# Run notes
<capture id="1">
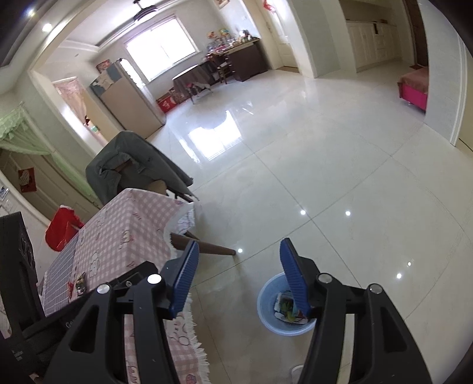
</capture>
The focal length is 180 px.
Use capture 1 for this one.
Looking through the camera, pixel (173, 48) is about 10.2 feet away.
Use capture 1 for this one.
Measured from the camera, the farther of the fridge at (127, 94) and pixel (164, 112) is pixel (164, 112).
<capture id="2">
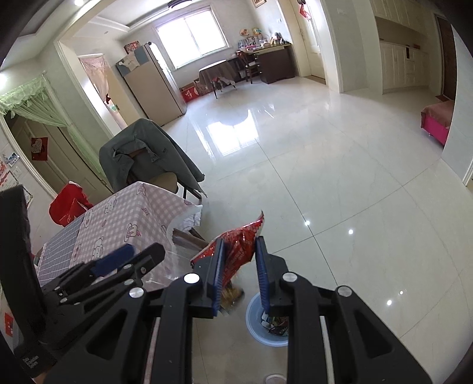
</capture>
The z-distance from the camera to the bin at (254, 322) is 2.0 feet.
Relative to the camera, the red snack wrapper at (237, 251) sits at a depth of 0.4 feet.
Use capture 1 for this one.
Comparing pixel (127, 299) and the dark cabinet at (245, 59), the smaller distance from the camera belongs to pixel (127, 299).
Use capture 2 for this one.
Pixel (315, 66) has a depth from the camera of 8.2 feet.
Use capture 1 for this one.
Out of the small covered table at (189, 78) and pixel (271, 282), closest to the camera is pixel (271, 282).
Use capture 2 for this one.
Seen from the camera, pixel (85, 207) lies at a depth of 3.0 feet.
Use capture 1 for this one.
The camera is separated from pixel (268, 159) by 4.5 feet.
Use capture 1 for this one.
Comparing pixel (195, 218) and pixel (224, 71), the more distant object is pixel (224, 71).
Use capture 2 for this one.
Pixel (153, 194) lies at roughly 1.7 feet from the camera.
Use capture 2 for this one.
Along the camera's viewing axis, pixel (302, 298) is 0.2 feet out.
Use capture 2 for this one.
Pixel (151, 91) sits 9.0 feet from the camera.
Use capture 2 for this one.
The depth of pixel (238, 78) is 11.2 feet.
